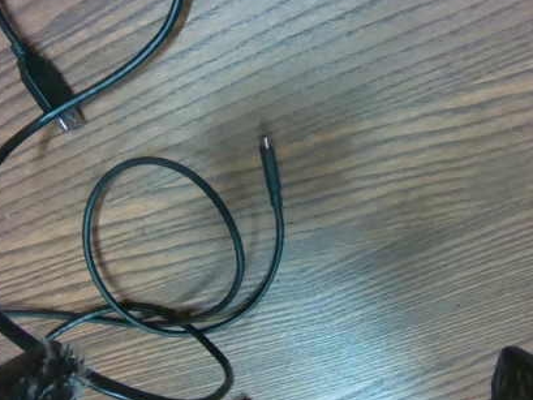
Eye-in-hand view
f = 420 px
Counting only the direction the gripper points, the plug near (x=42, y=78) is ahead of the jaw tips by 6 inches.
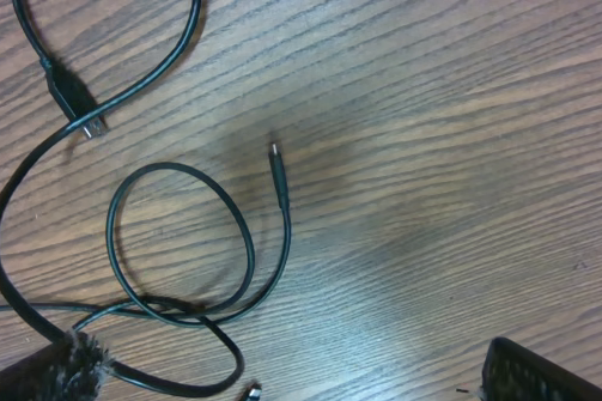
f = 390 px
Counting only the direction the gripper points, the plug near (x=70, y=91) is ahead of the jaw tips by 6 inches.
